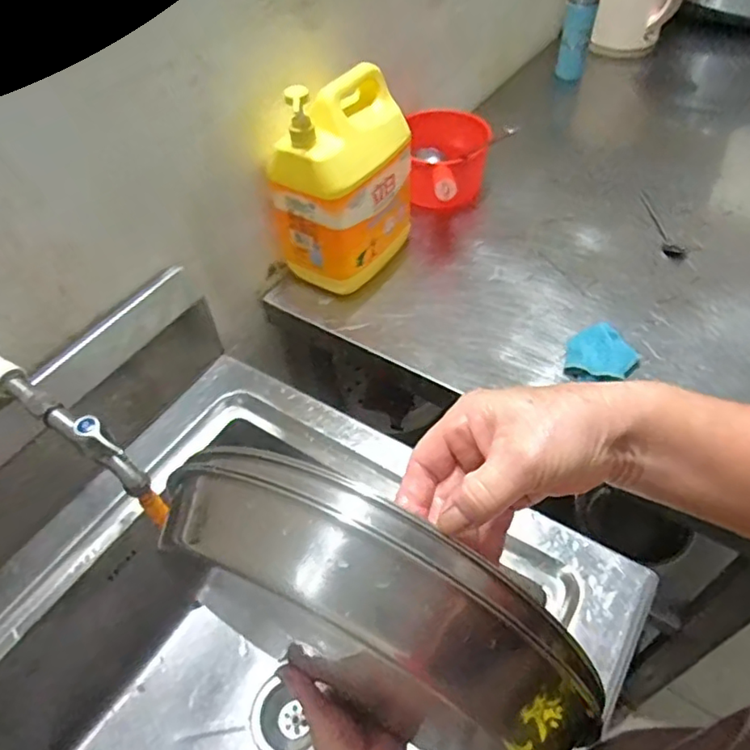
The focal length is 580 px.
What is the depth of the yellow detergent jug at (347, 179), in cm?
85.1
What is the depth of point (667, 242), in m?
0.945
